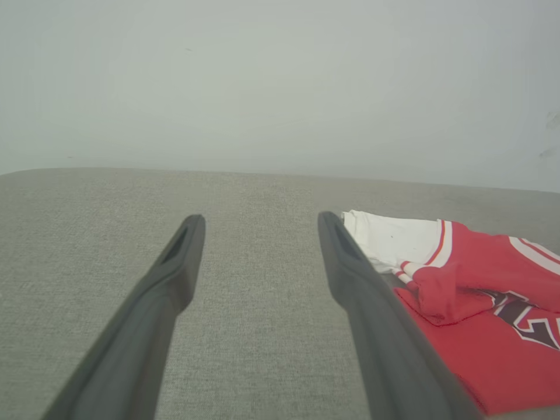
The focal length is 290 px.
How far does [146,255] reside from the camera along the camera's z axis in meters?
0.28

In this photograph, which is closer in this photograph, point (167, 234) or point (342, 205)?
point (167, 234)

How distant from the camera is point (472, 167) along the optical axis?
70.0 cm

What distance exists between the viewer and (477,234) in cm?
34.4

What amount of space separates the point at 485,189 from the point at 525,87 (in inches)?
12.11

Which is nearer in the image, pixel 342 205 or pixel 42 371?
pixel 42 371

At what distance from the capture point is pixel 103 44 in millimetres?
490

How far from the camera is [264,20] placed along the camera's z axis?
1.627 ft

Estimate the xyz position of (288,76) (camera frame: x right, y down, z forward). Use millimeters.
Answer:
(16, -261, 549)

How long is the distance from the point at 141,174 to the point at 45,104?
310 millimetres

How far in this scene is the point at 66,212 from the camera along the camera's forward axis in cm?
32.6

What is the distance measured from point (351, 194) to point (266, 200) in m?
0.13

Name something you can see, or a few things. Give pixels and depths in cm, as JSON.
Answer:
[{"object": "garment", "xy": [516, 350], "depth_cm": 20.7}]

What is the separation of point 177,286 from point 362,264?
5.1 centimetres

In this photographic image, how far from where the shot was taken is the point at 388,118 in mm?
613

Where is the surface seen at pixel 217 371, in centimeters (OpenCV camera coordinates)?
(-4.3, 11.1, 19.6)

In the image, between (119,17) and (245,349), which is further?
(119,17)

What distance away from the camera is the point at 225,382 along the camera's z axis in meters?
0.19
